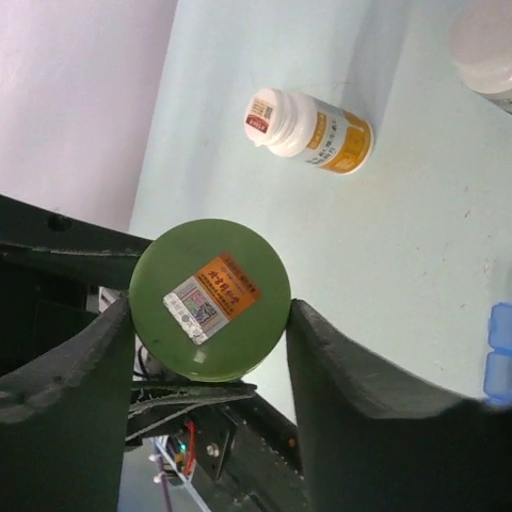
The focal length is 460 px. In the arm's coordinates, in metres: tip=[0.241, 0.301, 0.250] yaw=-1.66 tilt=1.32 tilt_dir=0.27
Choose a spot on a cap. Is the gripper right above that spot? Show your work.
Cap: at (209, 293)
Where the gripper would land: (506, 337)
Error right in the picture ≈ 0.019 m, ignoring height (the point only appears left of the landing spot because of the viewpoint)
Error up in the picture ≈ 0.002 m
Picture right, in the arm's axes = (cos(yaw), sin(yaw)) = (cos(-1.66), sin(-1.66)) = (-0.089, -0.996)
Picture up, in the arm's axes = (-sin(yaw), cos(yaw)) = (0.996, -0.089)
Move = error right · picture right + error up · picture up = 0.019 · (-0.089, -0.996) + 0.002 · (0.996, -0.089) = (0.000, -0.019) m
Goal = tip + move = (0.241, 0.301) + (0.000, -0.019) = (0.241, 0.282) m
Distance to move = √(0.000² + (-0.019)²) = 0.019 m
Lined up (within 0.02 m)? 0.019 < 0.02, so yes
